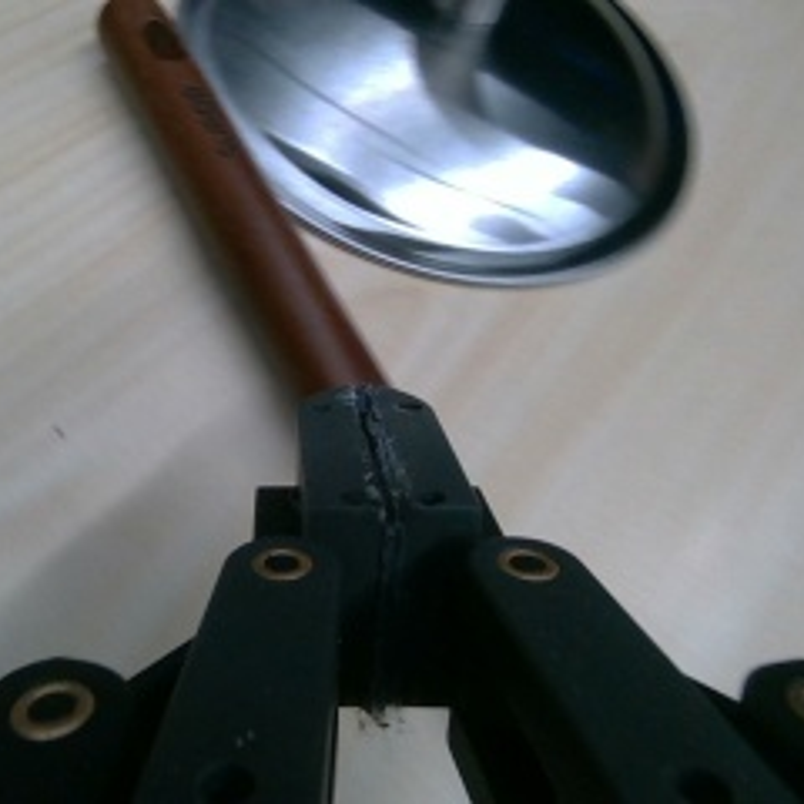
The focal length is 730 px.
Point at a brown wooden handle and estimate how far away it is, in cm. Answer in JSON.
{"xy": [246, 216], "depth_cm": 15.4}
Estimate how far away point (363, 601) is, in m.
0.078
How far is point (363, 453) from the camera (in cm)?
8.8
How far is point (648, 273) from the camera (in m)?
0.183
